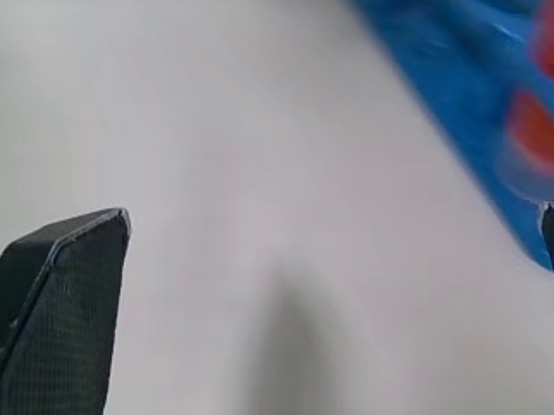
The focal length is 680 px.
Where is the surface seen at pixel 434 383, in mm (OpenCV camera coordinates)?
(37, 41, 159)

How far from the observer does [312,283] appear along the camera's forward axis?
0.590 feet

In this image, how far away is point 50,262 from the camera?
76mm

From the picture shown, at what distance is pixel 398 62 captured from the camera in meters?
0.247

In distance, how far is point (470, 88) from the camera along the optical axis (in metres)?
0.223

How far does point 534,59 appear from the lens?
174mm

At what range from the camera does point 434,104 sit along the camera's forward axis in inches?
8.93

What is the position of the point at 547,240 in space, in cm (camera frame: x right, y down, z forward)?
(4.2, 0.5, 10.5)

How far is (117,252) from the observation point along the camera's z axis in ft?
0.329

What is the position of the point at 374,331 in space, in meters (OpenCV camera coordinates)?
(0.024, 0.031, 0.169)

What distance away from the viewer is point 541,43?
170 millimetres

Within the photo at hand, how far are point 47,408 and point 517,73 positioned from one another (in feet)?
0.486

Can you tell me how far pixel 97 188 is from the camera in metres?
0.202
